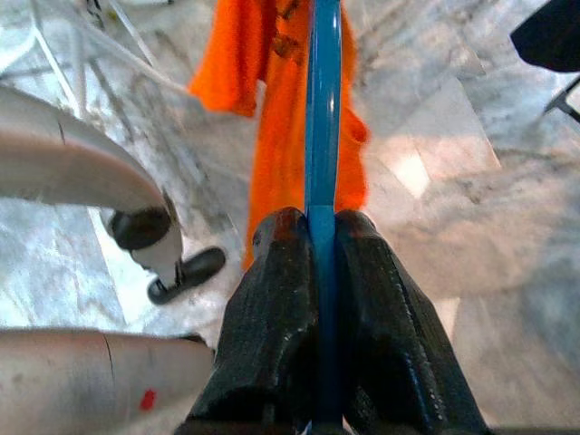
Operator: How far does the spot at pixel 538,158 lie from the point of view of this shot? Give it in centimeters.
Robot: About 92.6 centimeters from the camera.
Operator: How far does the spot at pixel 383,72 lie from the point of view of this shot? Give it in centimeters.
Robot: About 103.0 centimeters from the camera.
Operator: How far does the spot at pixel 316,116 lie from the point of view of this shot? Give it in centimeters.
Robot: About 8.8 centimeters from the camera.
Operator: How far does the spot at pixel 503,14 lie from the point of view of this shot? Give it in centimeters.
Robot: About 112.1 centimeters from the camera.
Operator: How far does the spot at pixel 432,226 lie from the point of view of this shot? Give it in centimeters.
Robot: About 85.6 centimeters from the camera.
